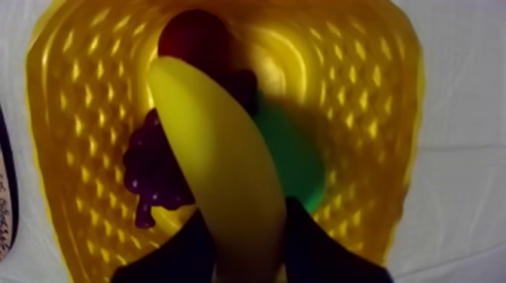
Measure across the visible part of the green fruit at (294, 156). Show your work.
Real size ≈ 7.6 cm
Edge pixels: (274, 107), (316, 208)
Size in pixels = √((316 - 274)² + (208 - 107)²) = 109 px
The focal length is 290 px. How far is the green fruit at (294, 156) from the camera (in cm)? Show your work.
Depth = focal length × real size / size in pixels = 290 × 7.6 / 109 = 20.2 cm
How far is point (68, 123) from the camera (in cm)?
12.6
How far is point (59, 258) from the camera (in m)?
0.238
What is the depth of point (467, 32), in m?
0.220
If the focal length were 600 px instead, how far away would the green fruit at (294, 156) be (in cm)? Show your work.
Depth = focal length × real size / size in pixels = 600 × 7.6 / 109 = 41.8 cm
